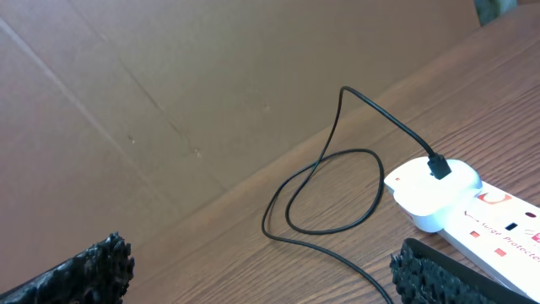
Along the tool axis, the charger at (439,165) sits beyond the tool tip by 0.14 m.
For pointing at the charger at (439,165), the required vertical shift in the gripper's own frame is down.
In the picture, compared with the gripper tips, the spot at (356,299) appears lower.
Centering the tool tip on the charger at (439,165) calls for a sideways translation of 0.15 m right.
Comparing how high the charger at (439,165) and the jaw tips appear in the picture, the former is higher.
